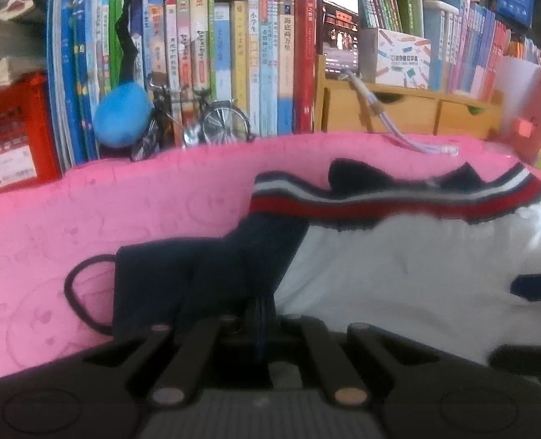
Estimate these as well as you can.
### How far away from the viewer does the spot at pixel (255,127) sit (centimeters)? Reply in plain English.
The spot at pixel (255,127) is at a depth of 46.1 centimeters.

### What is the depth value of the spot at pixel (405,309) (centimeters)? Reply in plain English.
The spot at pixel (405,309) lies at roughly 14.4 centimeters from the camera.

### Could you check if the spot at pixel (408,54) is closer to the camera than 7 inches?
No

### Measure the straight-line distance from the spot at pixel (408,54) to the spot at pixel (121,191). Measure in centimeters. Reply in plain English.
Between the spot at pixel (408,54) and the spot at pixel (121,191), the distance is 48.0 centimeters.

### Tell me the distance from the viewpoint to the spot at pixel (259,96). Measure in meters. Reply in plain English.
Along the camera's viewing axis, the spot at pixel (259,96) is 0.439 meters out.

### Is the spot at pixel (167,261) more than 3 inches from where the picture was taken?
Yes

